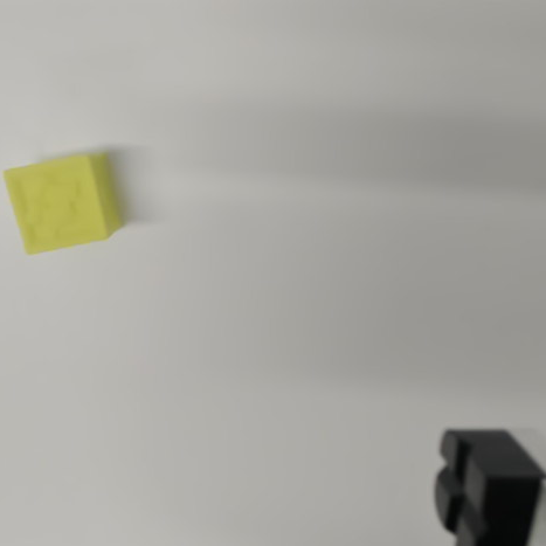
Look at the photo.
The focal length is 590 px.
1. distance camera the yellow cube
No need to be exact. Use a full sentence. (Use "absent" if it's out of view.)
The photo places the yellow cube at a depth of 15 inches.
